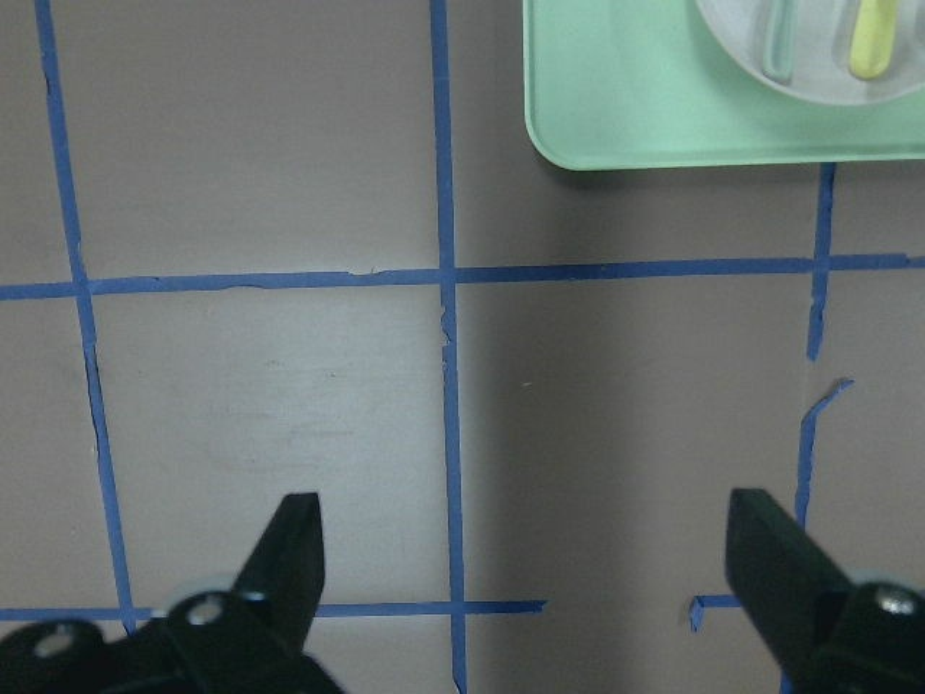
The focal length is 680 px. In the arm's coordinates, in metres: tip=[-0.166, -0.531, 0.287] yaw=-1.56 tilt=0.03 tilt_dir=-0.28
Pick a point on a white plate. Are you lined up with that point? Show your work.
White plate: at (824, 80)
Where the gripper would land: (497, 327)
Gap right in the image ~ 0.201 m
Gap up in the image ~ 0.151 m
Image right, in the arm's axes = (cos(yaw), sin(yaw)) = (cos(-1.56), sin(-1.56)) = (0.011, -1.000)
Image up, in the arm's axes = (-sin(yaw), cos(yaw)) = (1.000, 0.011)
Move = gap right * image right + gap up * image up = 0.201 * (0.011, -1.000) + 0.151 * (1.000, 0.011) = (0.153, -0.199) m
Goal = tip + move = (-0.166, -0.531) + (0.153, -0.199) = (-0.013, -0.730) m
Distance to move = sqrt(0.153**2 + (-0.199)**2) = 0.251 m
Lined up (within 0.02 m)? 0.251 >= 0.02, so no
